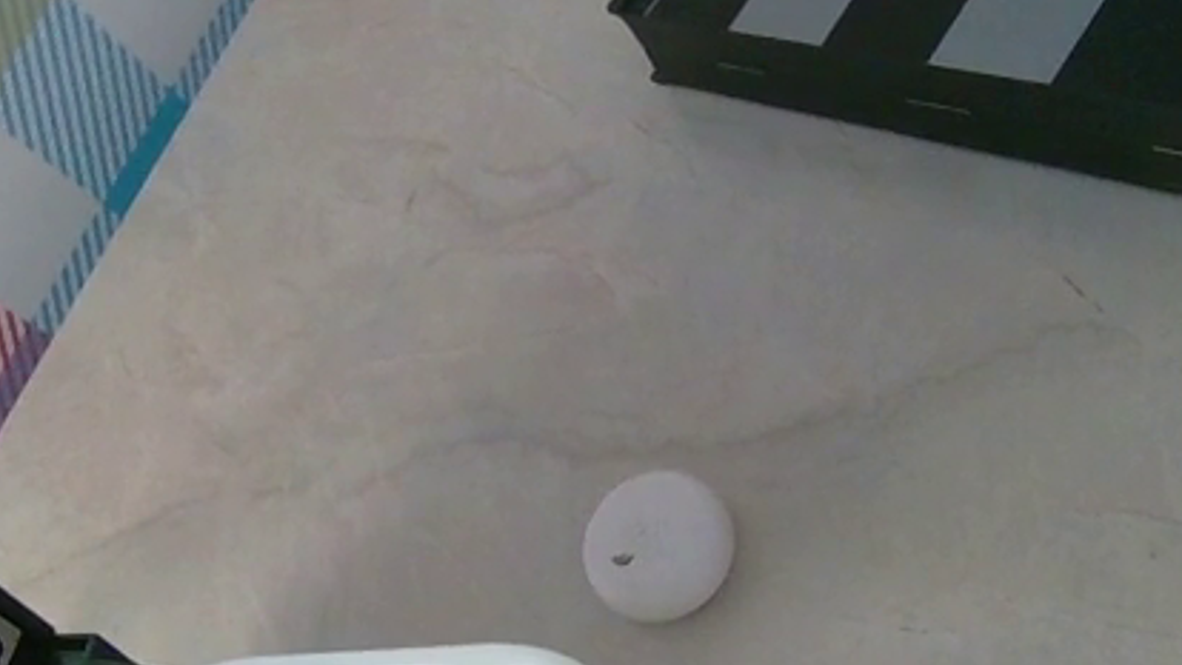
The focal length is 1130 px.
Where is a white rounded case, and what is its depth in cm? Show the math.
Position in the image: (658, 546)
Endpoints: (603, 602), (714, 491)
Size in pixels = √((714 − 603)² + (602 − 491)²) = 157 px
Real size ≈ 4.9 cm
Distance from the camera = focal length × real size / size in pixels = 1130 × 4.9 / 157 = 35.3 cm
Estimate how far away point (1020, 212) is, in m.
0.353
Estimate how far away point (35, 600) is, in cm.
54.1
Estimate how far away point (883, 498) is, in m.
0.338
